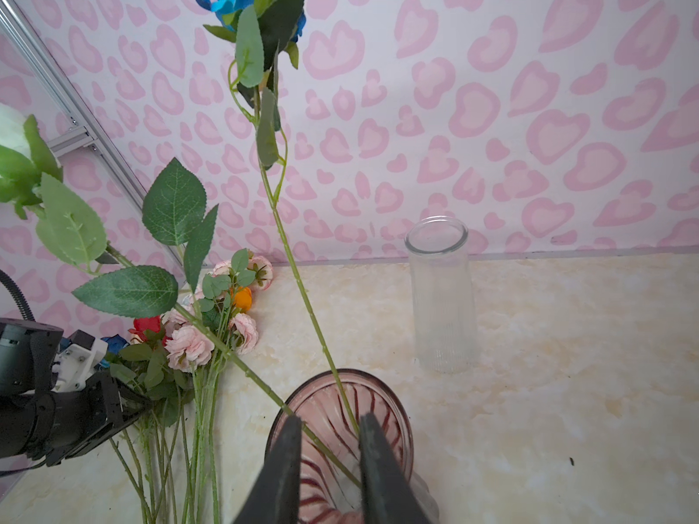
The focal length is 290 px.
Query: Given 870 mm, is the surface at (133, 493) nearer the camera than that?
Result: yes
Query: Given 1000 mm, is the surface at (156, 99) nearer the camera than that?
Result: yes
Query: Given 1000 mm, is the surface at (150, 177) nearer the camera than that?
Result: yes
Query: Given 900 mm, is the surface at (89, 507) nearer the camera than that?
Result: yes
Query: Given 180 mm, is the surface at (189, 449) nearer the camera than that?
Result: no
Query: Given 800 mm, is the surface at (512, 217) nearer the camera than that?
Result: yes
